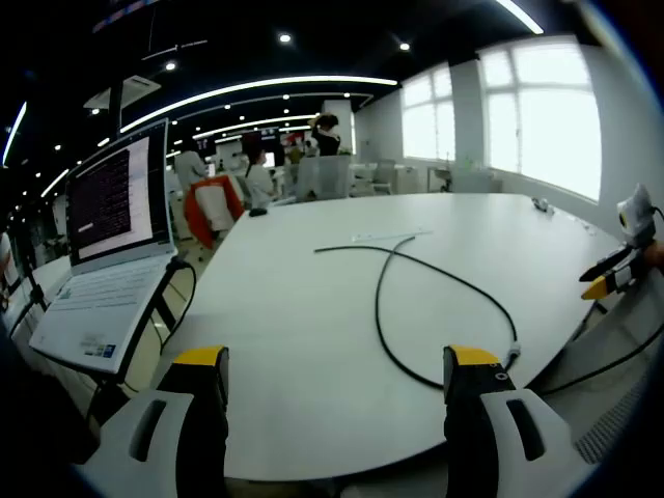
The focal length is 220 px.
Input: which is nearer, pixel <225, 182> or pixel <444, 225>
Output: Pixel <444, 225> is closest.
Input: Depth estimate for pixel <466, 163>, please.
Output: I'd say 231cm.
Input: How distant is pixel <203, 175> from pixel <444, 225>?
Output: I get 286cm.
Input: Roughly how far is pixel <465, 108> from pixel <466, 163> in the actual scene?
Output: Somewhere around 80cm.
